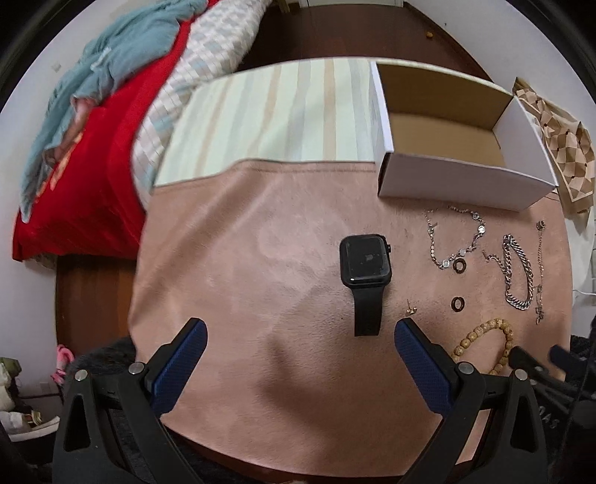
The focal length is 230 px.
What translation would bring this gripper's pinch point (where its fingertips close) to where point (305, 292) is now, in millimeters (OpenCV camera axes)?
(5, -1, 63)

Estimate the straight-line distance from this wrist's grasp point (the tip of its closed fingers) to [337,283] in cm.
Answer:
6.8

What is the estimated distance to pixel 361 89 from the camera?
0.227 m

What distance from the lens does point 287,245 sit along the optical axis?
20.5 cm

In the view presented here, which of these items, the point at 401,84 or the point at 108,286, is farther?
the point at 108,286

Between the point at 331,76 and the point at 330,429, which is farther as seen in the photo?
the point at 331,76

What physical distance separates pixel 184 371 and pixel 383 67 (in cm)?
27.8

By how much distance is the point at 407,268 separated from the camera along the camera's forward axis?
0.592 feet

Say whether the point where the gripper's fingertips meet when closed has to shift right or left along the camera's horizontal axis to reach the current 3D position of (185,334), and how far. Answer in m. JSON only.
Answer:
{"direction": "left", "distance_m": 0.052}

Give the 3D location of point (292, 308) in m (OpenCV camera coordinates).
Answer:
(-0.006, 0.048, 0.193)

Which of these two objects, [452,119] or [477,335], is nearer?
[477,335]

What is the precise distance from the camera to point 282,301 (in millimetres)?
195

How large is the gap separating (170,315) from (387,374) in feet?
0.731

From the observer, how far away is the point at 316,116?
22.6 centimetres

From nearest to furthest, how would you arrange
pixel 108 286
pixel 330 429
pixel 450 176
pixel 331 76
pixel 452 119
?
pixel 450 176 → pixel 330 429 → pixel 452 119 → pixel 331 76 → pixel 108 286

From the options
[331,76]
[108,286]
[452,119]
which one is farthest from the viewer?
[108,286]

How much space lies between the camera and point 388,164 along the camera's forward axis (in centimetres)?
14.6

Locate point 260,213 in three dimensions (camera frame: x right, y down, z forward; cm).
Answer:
(-3.8, -3.8, 21.5)

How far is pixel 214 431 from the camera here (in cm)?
17.8

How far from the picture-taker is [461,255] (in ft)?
0.561

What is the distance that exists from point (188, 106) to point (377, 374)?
1.440 ft

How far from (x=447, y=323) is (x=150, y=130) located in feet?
1.434

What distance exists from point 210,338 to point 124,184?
0.253 m

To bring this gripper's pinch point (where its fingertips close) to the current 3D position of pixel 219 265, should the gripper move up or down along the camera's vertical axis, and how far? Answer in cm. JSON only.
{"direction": "up", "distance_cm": 2.3}

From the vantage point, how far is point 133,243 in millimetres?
384

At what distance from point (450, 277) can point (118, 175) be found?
423 mm

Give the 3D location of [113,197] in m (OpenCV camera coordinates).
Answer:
(-0.293, -0.088, 0.263)
